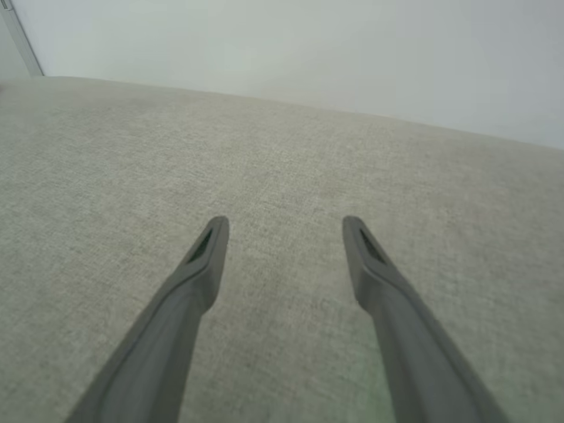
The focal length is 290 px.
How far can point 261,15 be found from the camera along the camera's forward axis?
1.438 ft

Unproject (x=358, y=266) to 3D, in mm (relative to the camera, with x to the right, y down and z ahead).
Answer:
(22, 16, 83)

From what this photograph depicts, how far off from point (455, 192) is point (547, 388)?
10.4 centimetres

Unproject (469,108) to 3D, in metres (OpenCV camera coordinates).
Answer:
(0.245, -0.135, 0.367)

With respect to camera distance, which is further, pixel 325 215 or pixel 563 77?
pixel 563 77

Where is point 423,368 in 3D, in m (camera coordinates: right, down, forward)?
(0.028, 0.032, 0.057)

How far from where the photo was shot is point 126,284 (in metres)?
0.116

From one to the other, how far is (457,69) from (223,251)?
395 millimetres

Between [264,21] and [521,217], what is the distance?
449 mm

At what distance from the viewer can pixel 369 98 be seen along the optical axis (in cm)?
44.0

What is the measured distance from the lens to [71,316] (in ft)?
0.347

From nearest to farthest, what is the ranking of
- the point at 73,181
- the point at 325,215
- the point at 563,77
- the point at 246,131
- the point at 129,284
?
the point at 129,284 → the point at 325,215 → the point at 73,181 → the point at 246,131 → the point at 563,77

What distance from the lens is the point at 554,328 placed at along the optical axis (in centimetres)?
10.0

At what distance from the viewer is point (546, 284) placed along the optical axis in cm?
11.5

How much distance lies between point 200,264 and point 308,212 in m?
0.076

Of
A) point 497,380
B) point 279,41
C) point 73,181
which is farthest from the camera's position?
point 279,41

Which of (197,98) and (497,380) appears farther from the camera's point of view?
(197,98)

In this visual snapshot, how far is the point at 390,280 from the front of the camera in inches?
2.95

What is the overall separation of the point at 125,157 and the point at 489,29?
0.397 metres

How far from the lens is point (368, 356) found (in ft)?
0.308

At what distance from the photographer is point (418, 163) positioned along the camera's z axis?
192 millimetres

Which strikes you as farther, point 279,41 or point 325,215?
point 279,41

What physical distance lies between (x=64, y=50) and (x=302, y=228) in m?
0.833
